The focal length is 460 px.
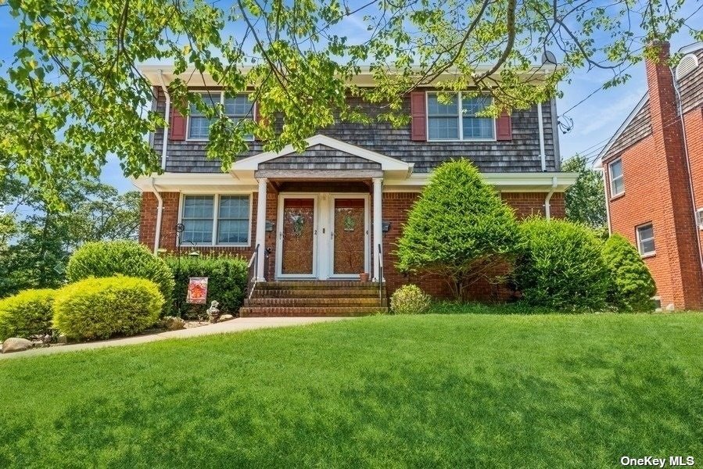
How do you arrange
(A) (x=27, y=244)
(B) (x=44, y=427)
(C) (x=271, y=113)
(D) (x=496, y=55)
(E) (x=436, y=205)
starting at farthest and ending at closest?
(A) (x=27, y=244), (E) (x=436, y=205), (D) (x=496, y=55), (C) (x=271, y=113), (B) (x=44, y=427)

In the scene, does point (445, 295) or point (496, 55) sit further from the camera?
point (445, 295)

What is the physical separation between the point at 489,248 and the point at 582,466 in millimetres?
5923

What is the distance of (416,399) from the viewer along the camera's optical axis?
12.0ft

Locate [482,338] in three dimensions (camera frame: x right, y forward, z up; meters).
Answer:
(1.49, 5.29, -1.18)

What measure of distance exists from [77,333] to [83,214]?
22.1 meters

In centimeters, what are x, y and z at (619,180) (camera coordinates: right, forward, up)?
(988, 1708, 197)

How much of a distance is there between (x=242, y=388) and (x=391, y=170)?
7.07 m

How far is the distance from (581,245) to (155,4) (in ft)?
26.2

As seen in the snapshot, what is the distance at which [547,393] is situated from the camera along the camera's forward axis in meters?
3.75

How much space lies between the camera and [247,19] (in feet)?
15.5

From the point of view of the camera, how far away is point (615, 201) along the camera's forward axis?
17.1 metres

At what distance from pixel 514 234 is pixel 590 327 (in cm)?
335

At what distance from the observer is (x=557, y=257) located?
8.72 meters

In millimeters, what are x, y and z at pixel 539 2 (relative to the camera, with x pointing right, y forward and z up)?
(2583, 6355, 3177)

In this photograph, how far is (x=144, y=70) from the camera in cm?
1167

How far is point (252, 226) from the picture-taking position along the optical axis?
1132 centimetres

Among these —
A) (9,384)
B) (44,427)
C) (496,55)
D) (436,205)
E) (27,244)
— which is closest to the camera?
(44,427)

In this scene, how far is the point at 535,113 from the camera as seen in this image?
11.8 metres

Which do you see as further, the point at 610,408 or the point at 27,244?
the point at 27,244

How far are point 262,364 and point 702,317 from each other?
598 centimetres

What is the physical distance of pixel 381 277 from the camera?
30.6ft

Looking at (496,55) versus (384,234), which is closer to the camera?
(496,55)
